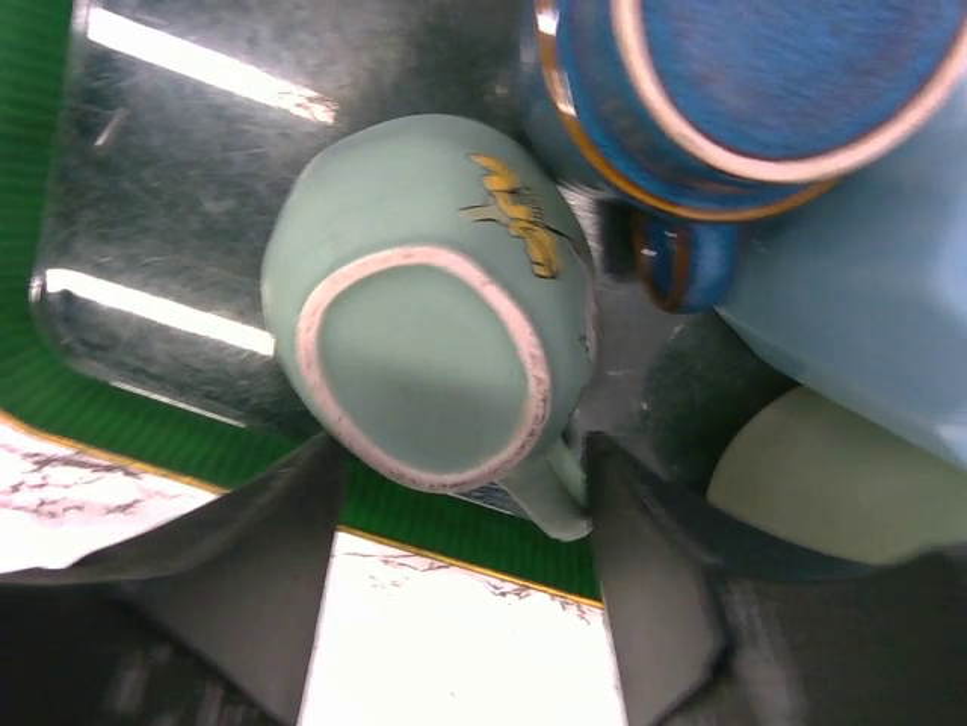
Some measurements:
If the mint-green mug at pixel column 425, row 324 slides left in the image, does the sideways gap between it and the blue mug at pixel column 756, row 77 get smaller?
No.

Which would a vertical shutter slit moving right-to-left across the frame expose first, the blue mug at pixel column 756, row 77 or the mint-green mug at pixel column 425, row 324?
The blue mug.

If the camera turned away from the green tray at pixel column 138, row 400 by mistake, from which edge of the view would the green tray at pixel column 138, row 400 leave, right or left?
Left.

